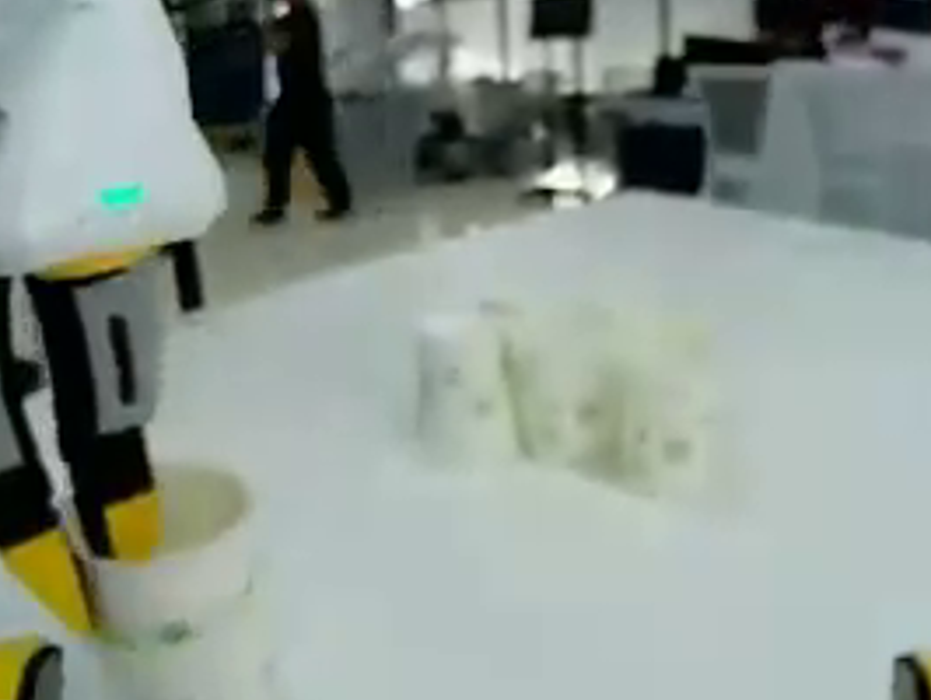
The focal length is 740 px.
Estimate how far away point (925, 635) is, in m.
0.277
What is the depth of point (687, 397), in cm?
38.1
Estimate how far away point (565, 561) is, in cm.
36.2
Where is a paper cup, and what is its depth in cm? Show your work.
Location: (467, 418)
Edge pixels: (467, 313), (467, 463)
Apparent size = 463 - 313 = 150 px
Physical size ~ 9.3 cm
Depth = focal length * physical size / apparent size = 740 * 9.3 / 150 = 45.9 cm
